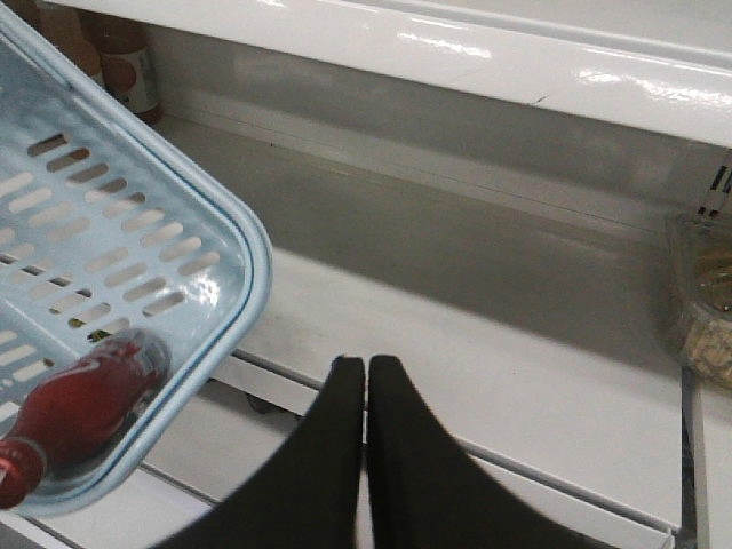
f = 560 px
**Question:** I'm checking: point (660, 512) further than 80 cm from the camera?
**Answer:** No.

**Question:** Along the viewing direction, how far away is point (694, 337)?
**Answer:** The depth is 45.1 cm.

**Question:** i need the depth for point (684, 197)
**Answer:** 59.2 cm, roughly.

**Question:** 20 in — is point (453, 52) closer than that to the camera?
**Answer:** Yes.

